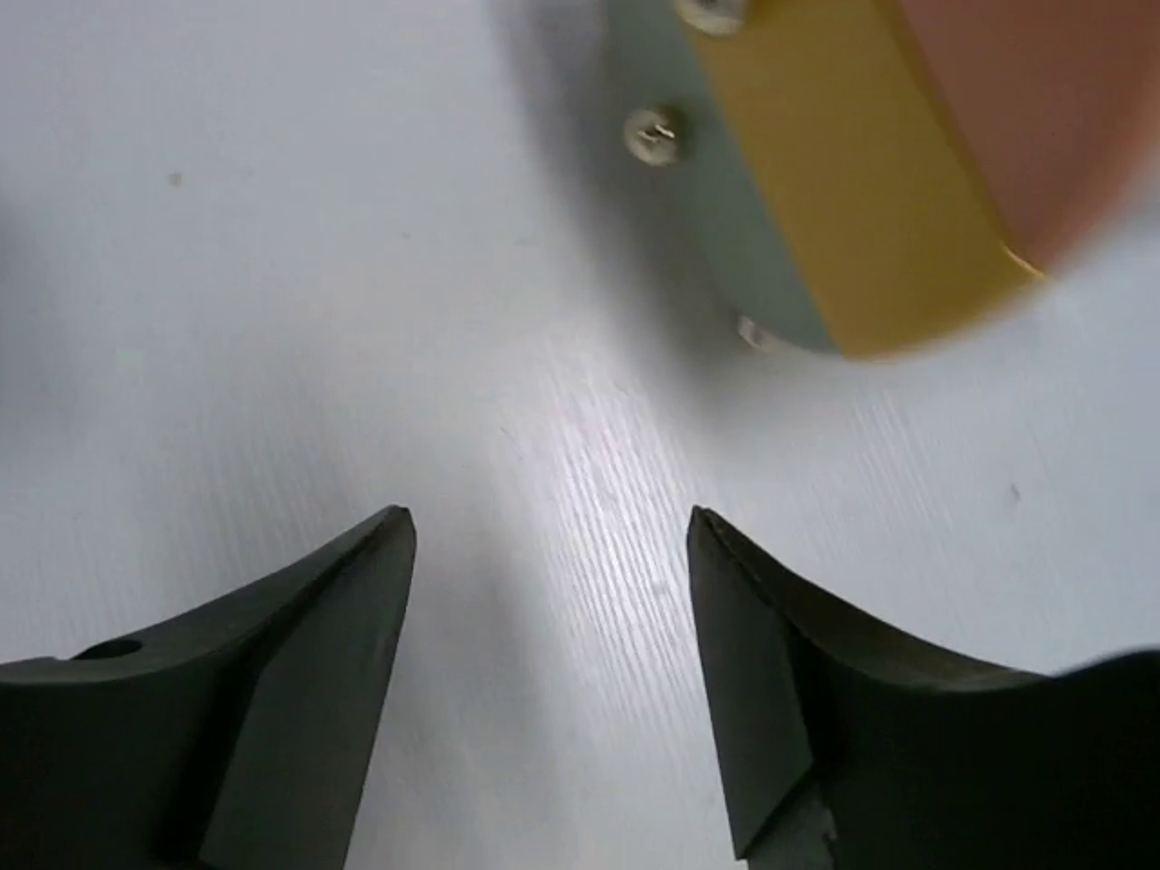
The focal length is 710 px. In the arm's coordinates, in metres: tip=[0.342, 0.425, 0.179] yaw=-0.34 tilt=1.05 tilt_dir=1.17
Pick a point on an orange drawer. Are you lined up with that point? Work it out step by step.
Orange drawer: at (1070, 109)
Spot straight below the gripper: (523, 543)
Error right in the picture: about 0.085 m
Error up in the picture: about 0.071 m
Picture right, in the arm's axes = (cos(yaw), sin(yaw)) = (cos(-0.34), sin(-0.34)) = (0.943, -0.333)
Picture up, in the arm's axes = (-sin(yaw), cos(yaw)) = (0.333, 0.943)
Move = error right * picture right + error up * picture up = 0.085 * (0.943, -0.333) + 0.071 * (0.333, 0.943) = (0.104, 0.039) m
New position = tip + move = (0.342, 0.425) + (0.104, 0.039) = (0.446, 0.464) m
Length of the move = sqrt(0.104^2 + 0.039^2) = 0.111 m
Lined up (within 0.02 m)? 0.111 >= 0.02, so no
